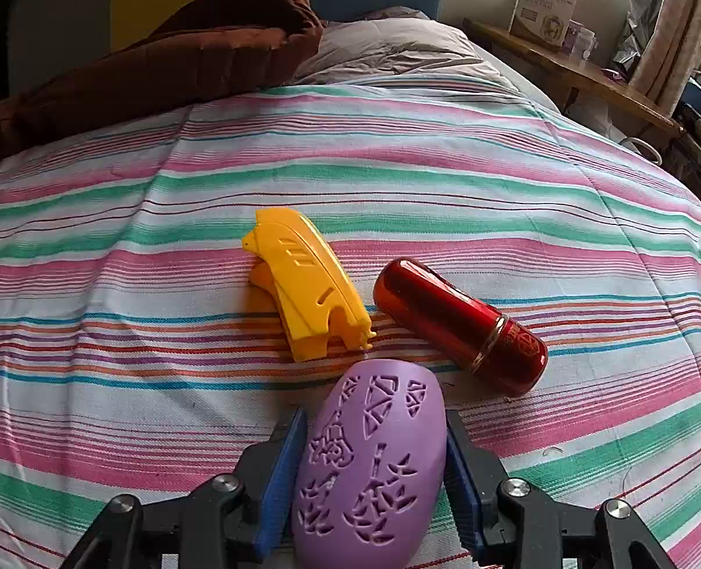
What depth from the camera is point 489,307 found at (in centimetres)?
12.6

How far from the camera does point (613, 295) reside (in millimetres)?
168

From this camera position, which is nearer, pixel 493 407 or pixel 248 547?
pixel 248 547

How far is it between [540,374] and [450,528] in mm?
64

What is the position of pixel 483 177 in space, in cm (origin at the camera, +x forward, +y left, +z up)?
(22.4, -8.9, 7.5)

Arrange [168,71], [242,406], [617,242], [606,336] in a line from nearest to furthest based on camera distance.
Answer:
[242,406], [606,336], [617,242], [168,71]

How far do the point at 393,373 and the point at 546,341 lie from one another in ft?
0.287

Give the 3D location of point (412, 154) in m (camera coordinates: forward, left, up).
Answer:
(0.228, -0.041, 0.089)

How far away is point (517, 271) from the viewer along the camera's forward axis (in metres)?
0.171

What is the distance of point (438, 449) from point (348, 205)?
137 millimetres

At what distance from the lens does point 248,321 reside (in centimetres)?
14.1

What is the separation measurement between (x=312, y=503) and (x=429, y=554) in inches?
1.82

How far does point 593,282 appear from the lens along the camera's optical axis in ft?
0.568

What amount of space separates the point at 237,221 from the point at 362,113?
0.496ft

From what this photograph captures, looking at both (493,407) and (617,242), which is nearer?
(493,407)

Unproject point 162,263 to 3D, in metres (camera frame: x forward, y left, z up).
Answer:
(0.156, 0.091, 0.012)

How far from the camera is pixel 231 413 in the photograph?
11.6 centimetres

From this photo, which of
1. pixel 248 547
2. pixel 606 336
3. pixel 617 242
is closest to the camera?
pixel 248 547

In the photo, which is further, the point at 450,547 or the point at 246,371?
the point at 246,371

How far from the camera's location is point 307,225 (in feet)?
0.470

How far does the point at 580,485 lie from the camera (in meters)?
0.102

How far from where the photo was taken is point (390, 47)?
400 mm

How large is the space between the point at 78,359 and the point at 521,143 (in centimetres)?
33.8
